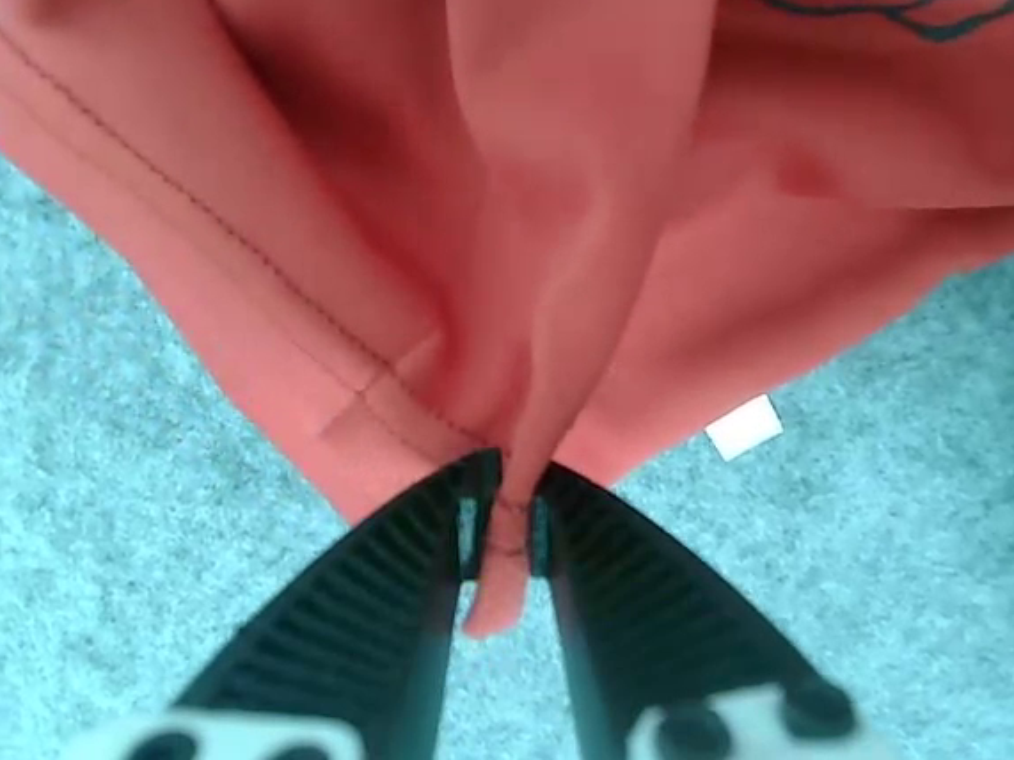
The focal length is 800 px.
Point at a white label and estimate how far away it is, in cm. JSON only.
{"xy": [746, 427], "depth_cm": 17.5}
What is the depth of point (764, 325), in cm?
15.3
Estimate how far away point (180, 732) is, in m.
0.072
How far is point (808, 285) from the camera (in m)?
0.150
